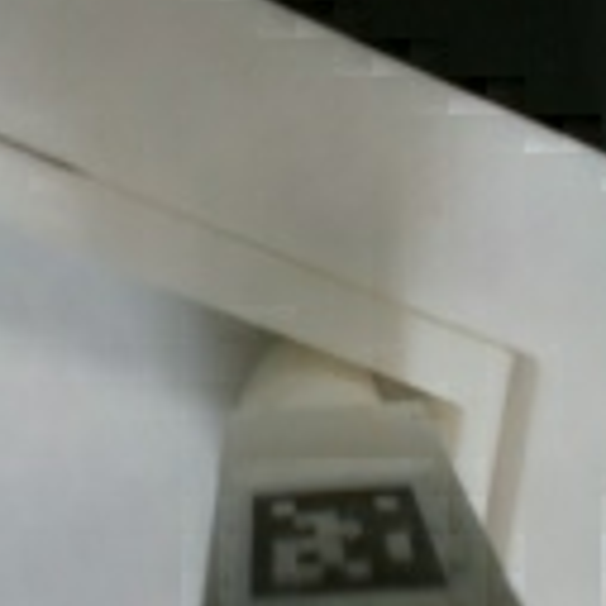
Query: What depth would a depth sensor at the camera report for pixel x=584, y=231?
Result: 0.122 meters
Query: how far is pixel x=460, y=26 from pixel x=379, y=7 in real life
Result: 0.016 meters
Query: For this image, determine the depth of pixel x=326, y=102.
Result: 0.116 meters
